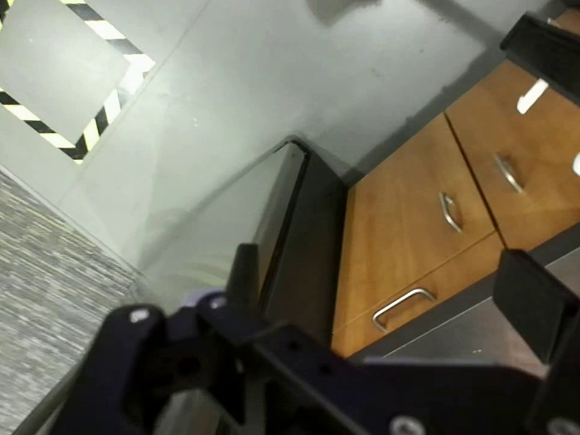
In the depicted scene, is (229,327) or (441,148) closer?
(229,327)

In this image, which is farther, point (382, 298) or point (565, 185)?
point (382, 298)

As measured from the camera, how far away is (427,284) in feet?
2.303

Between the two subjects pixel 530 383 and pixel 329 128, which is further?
pixel 329 128

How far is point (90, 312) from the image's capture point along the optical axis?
1.931 meters

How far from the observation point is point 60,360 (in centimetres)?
210.7

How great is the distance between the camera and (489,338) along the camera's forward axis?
0.561 m

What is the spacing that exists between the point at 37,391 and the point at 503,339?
2374 millimetres

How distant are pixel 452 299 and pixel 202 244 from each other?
744mm

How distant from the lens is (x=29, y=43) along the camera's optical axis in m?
1.403

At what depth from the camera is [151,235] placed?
168.6cm

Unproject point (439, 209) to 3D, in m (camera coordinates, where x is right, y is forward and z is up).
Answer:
(0.285, 0.838, 0.014)

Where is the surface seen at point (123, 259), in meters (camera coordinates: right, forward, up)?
(-0.659, 1.773, -0.167)

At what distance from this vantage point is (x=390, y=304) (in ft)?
2.334

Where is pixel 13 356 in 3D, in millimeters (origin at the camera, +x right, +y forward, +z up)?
(-1309, 2132, -658)

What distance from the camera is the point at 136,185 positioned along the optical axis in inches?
62.63

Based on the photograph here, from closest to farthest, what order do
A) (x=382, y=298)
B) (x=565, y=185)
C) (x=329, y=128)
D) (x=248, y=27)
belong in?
(x=565, y=185)
(x=382, y=298)
(x=248, y=27)
(x=329, y=128)

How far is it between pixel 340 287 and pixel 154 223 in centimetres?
94.8

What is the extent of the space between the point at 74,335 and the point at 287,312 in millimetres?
1595

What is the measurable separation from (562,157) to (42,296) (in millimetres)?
1979

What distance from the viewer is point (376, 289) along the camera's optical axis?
81.8 cm

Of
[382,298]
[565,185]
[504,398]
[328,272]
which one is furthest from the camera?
[328,272]

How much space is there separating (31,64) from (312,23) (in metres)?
0.910
